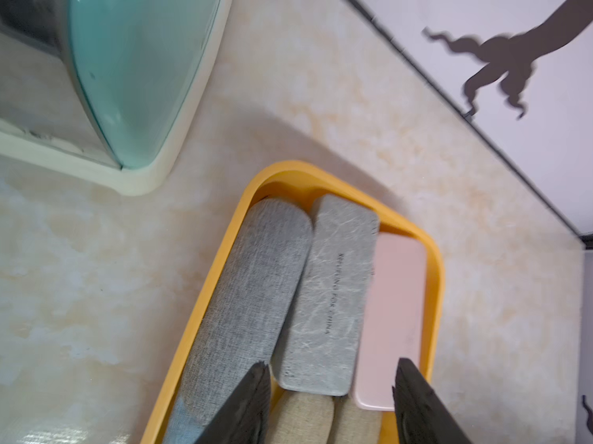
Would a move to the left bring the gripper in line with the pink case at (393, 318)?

No.

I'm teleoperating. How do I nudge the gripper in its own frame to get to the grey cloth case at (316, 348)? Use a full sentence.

Using the gripper's own axes, the move from the fingertips to the grey cloth case at (316, 348) is 0.9 cm left, 9.5 cm down and 9.3 cm forward.

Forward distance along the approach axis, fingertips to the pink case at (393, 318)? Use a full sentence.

The gripper's remaining advance to be level with the pink case at (393, 318) is 13.7 cm.

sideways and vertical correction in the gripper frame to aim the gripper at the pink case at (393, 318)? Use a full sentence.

To line the gripper up with the pink case at (393, 318) in its own frame, it should move 6.6 cm right and 10.7 cm down.

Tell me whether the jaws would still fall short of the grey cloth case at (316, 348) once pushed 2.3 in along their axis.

Yes.

